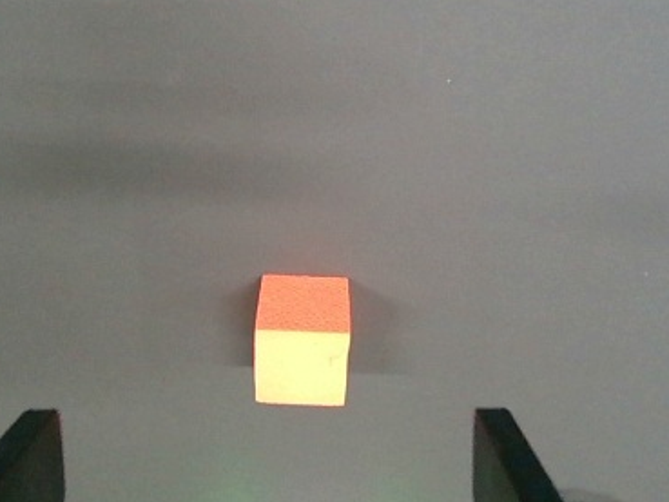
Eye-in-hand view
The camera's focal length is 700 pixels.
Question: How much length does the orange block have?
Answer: 8.5 centimetres.

